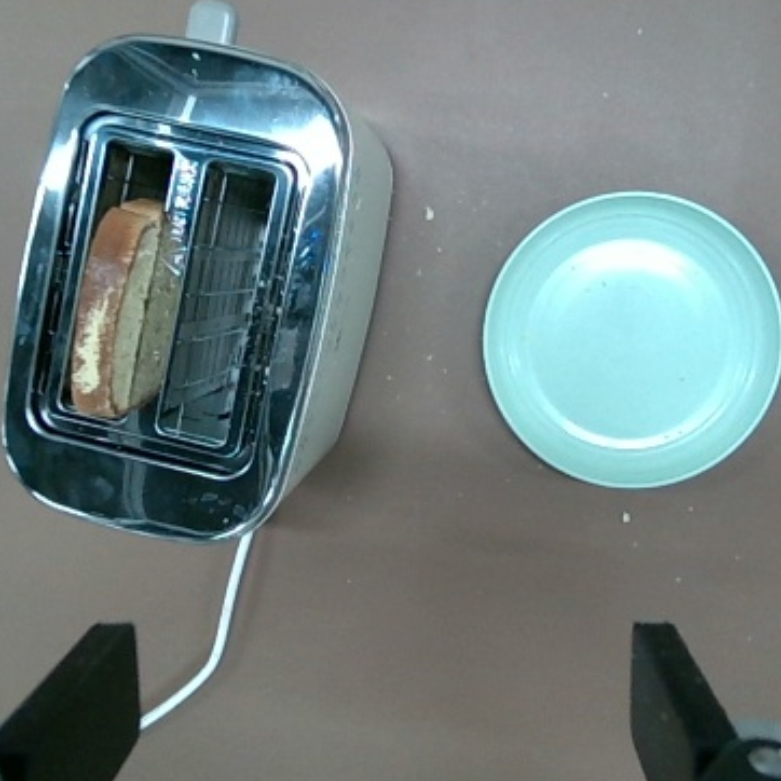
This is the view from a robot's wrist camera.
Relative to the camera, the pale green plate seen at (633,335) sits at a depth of 574 mm.
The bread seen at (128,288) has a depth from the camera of 376 mm.
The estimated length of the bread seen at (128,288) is 103 mm.
